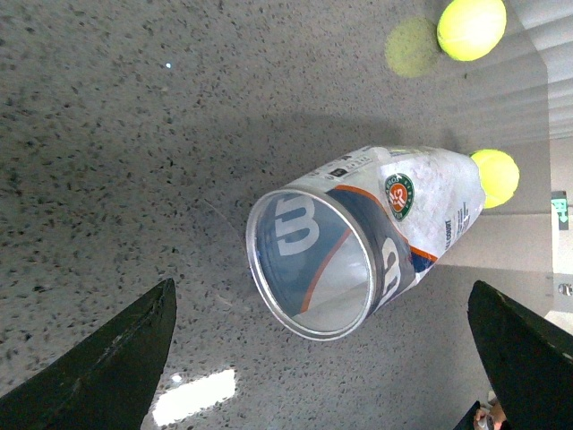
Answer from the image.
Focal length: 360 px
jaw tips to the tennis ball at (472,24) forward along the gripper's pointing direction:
32.7 cm
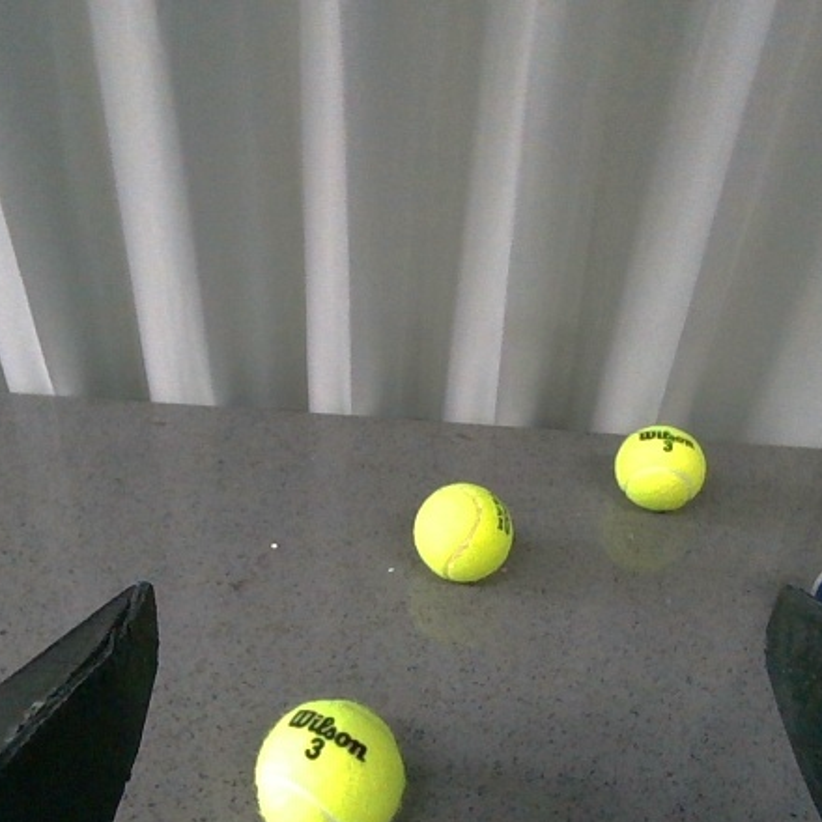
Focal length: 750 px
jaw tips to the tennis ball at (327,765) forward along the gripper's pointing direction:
13.6 cm
